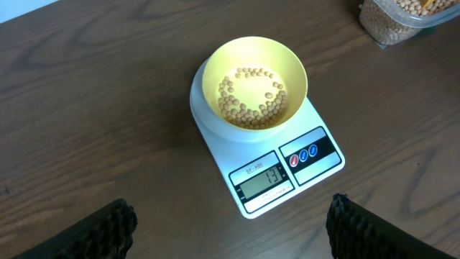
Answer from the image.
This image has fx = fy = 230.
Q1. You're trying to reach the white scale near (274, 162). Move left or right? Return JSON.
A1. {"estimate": "right"}

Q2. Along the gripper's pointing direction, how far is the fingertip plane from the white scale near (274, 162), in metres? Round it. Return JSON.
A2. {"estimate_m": 0.18}

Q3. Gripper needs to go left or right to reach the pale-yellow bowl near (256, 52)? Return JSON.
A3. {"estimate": "right"}

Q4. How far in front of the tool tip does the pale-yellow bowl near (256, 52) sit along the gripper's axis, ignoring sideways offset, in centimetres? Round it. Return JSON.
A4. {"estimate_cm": 24}

